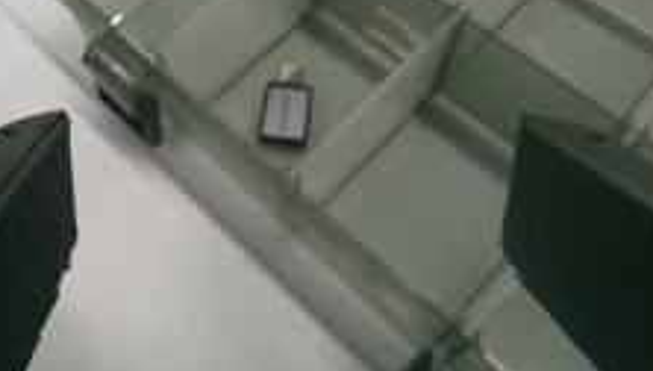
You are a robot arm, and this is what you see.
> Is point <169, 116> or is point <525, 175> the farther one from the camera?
point <169, 116>
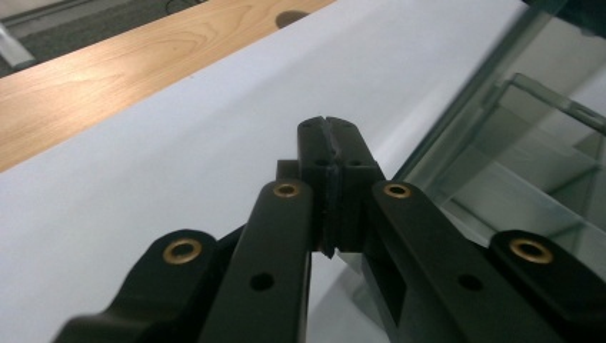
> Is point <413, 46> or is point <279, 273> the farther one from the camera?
point <413, 46>
